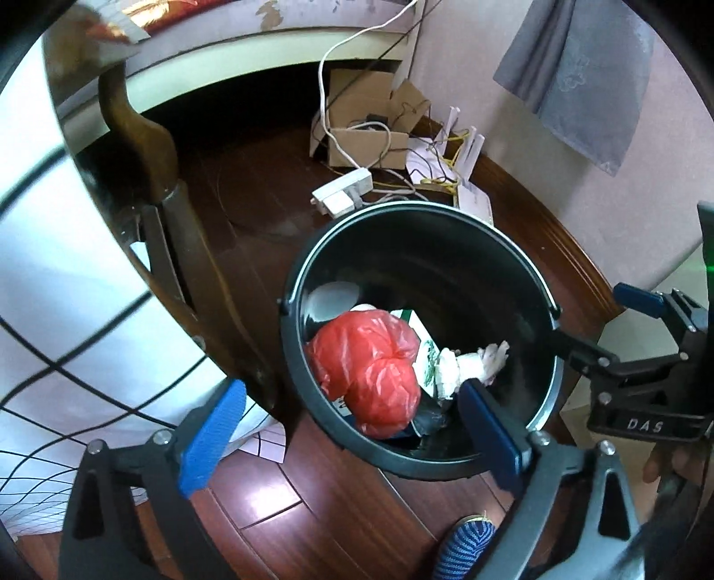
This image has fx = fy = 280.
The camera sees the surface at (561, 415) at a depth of 395 mm.
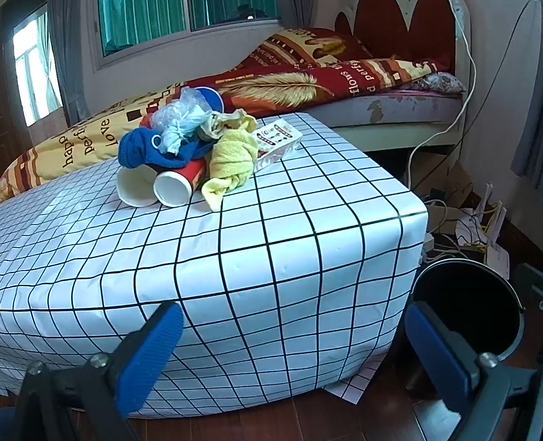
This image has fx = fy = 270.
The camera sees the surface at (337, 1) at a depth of 1578 mm.
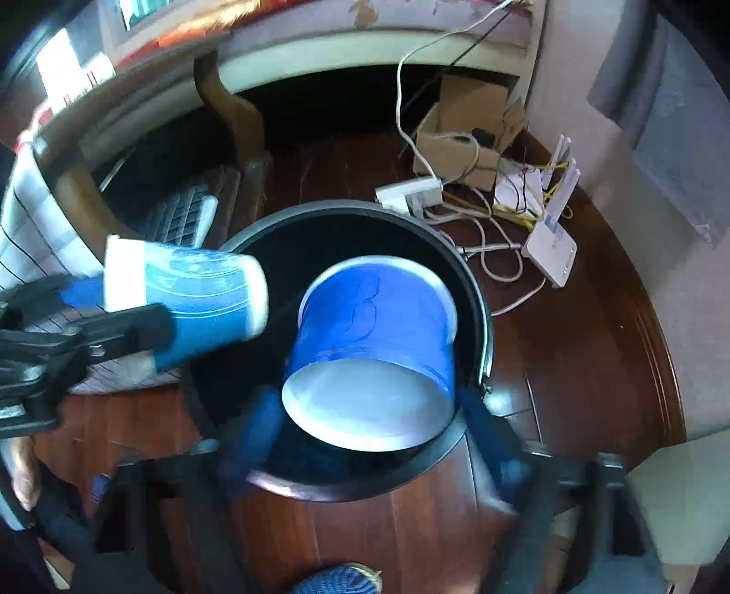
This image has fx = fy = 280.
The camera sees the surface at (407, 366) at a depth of 88 mm.
